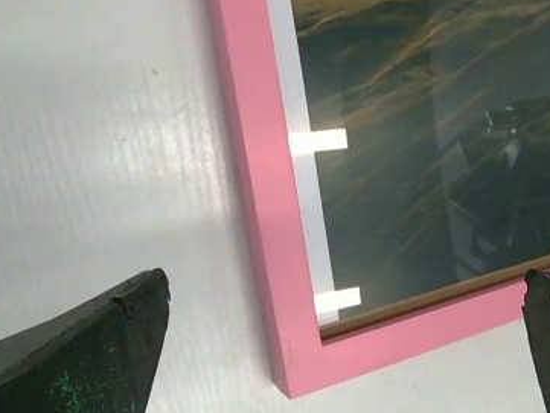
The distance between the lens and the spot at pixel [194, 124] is 10.3 inches.
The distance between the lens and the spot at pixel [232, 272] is 10.7 inches.
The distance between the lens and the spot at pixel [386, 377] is 11.8 inches.
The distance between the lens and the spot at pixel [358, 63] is 10.8 inches.
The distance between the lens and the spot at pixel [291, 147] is 10.7 inches.
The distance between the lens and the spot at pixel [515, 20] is 11.7 inches.
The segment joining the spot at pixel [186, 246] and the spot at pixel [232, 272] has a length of 0.9 inches.
